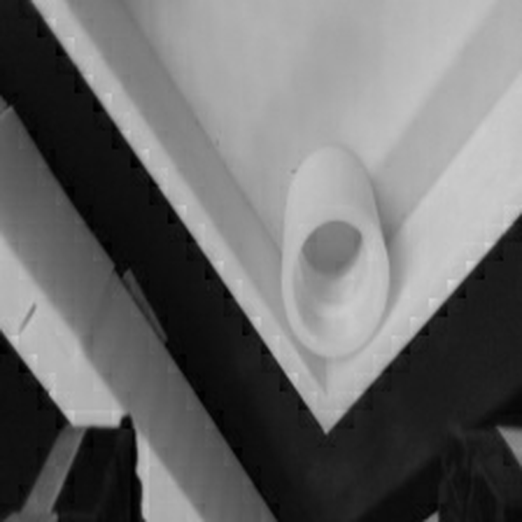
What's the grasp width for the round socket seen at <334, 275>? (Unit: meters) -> 0.030 m.
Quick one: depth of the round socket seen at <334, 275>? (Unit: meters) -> 0.134 m.
